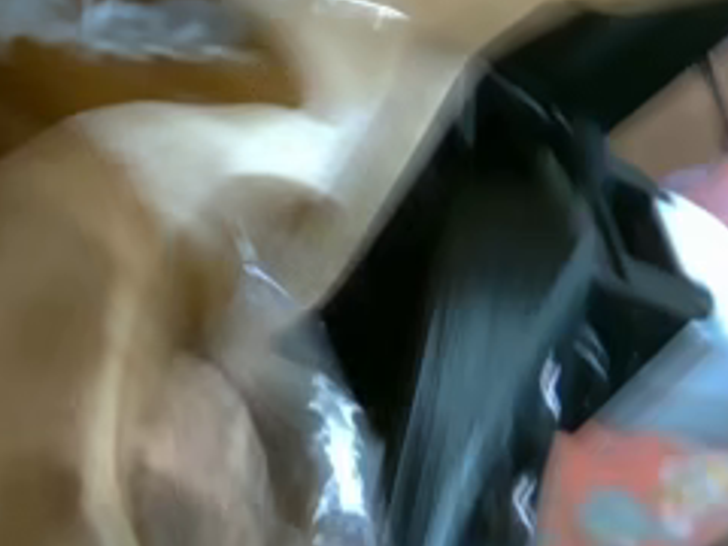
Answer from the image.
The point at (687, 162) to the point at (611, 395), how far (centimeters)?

79.5 centimeters.

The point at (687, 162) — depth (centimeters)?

99.4 centimeters.

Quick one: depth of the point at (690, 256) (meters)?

0.265 meters.

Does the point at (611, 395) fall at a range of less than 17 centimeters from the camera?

No.

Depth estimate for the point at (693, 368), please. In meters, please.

0.260 meters.

